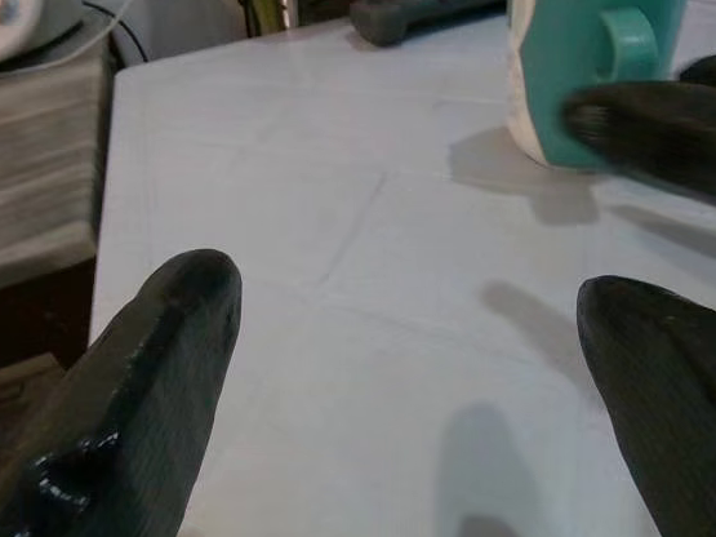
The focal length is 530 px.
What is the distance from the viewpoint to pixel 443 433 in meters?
0.165

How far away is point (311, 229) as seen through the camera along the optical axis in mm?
263

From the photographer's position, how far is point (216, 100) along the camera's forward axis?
43.8 centimetres

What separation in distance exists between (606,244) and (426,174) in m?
0.106

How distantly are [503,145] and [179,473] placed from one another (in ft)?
0.903

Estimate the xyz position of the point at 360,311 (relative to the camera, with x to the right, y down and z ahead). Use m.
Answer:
(0.001, 0.017, 0.212)

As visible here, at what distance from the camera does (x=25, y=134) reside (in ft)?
1.381

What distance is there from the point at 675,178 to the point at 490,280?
0.090m

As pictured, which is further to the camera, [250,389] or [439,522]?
[250,389]

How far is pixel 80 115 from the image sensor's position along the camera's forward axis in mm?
439

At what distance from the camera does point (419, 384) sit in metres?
0.180

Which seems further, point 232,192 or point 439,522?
point 232,192

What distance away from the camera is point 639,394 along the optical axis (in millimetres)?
78

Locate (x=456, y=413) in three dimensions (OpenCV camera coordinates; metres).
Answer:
(0.032, 0.047, 0.169)

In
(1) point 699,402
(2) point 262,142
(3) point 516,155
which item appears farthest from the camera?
(2) point 262,142

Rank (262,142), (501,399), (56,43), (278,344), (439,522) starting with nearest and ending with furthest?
(439,522), (501,399), (278,344), (262,142), (56,43)

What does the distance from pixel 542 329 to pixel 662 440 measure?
0.400 feet

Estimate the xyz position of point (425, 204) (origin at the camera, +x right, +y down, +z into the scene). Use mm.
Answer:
(35, -33, 267)

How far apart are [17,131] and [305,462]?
414 mm

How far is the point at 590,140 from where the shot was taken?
0.518 ft

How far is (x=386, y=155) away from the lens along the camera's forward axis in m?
0.315

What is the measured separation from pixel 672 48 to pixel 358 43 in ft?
1.080
